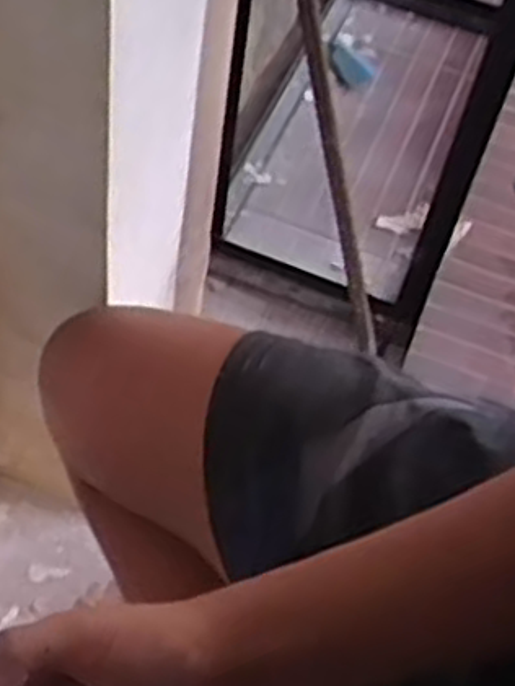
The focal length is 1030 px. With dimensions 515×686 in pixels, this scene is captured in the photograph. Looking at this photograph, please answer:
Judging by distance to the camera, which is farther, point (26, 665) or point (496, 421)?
point (496, 421)

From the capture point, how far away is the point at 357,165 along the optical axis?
58.53 inches

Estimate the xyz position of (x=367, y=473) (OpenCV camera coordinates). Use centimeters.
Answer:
(6.1, 7.3, 59.1)

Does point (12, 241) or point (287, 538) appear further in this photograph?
point (12, 241)

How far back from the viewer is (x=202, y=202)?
1.033 meters

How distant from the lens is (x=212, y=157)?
3.199 ft

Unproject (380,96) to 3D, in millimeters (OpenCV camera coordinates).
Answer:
(186, -376, 1557)

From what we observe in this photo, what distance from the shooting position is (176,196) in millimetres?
855

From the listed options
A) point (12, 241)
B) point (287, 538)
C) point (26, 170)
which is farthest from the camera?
point (12, 241)

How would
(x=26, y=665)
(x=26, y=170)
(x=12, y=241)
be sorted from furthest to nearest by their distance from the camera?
(x=12, y=241) → (x=26, y=170) → (x=26, y=665)

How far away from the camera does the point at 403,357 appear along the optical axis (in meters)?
1.306

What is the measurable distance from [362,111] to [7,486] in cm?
78.4

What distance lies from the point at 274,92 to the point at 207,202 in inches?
22.32

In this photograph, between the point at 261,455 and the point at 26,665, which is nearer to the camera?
the point at 26,665

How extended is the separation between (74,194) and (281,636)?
35.7 cm

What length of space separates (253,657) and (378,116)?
1.212 metres

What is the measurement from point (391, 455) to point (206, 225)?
52.1cm

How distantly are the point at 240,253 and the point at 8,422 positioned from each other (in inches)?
16.88

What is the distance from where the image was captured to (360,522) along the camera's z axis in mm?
586

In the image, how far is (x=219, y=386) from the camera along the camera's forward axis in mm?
634

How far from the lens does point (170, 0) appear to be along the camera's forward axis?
2.343ft

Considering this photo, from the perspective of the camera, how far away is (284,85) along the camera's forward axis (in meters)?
1.539

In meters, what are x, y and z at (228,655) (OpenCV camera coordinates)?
(-0.013, 0.129, 0.436)
